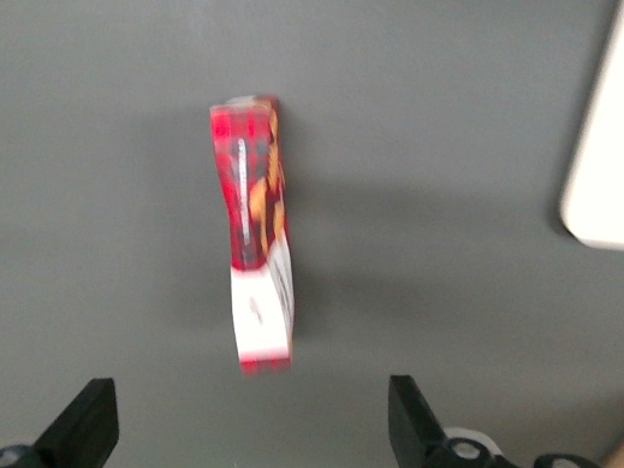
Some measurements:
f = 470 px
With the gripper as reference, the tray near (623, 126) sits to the right.
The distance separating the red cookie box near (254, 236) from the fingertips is 8.1 inches.
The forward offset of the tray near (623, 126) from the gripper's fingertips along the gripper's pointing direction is 10.5 inches.
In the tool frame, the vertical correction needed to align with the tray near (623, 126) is 4.0 inches up.
